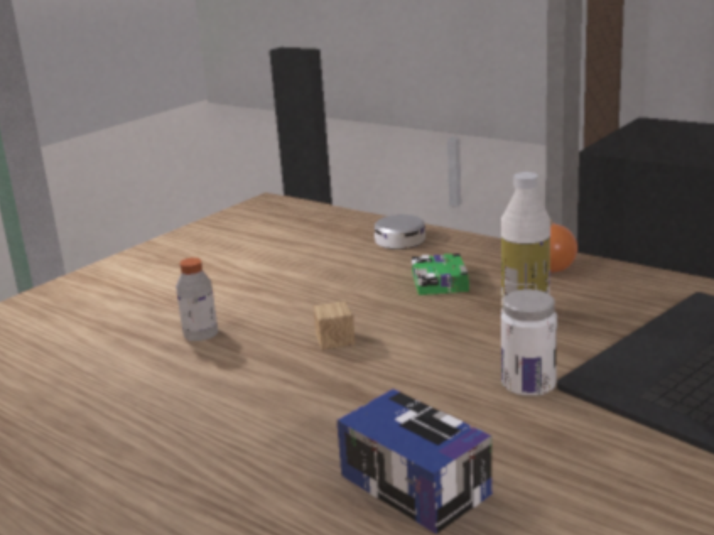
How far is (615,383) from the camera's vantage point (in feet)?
3.371

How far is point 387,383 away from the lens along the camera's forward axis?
1.080 metres

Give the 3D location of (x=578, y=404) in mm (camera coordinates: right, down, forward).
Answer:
(248, 154, 1015)

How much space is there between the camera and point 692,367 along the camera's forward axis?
1050 mm

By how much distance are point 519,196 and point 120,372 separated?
0.565 metres

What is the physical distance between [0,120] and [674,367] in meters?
1.960

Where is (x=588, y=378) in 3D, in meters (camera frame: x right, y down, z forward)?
(0.266, 0.128, 1.041)

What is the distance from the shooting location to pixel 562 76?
2670 millimetres

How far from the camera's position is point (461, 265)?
4.357 ft

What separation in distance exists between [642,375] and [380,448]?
365mm

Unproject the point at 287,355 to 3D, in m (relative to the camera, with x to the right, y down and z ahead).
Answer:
(-0.091, 0.115, 1.163)

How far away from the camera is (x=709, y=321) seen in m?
1.153

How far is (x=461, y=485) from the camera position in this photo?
32.87 inches

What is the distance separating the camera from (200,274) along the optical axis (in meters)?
1.195

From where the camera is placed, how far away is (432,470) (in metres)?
0.804

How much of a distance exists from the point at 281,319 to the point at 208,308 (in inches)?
4.38
